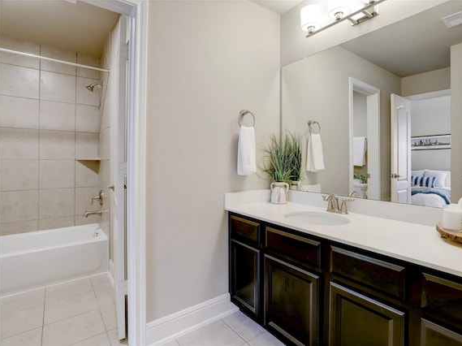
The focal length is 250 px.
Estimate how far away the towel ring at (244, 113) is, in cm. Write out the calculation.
Opposite edges: (237, 119), (255, 119)
Physical span ≈ 14.3 cm
Span in the image = 255 - 237 = 18 px
Distance = focal length · physical span / span in the image = 250 · 14.3 / 18 = 198.6 cm
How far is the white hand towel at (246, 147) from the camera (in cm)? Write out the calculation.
Opposite edges: (246, 126), (246, 175)
Physical span ≈ 37.9 cm
Span in the image = 175 - 126 = 49 px
Distance = focal length · physical span / span in the image = 250 · 37.9 / 49 = 193.4 cm
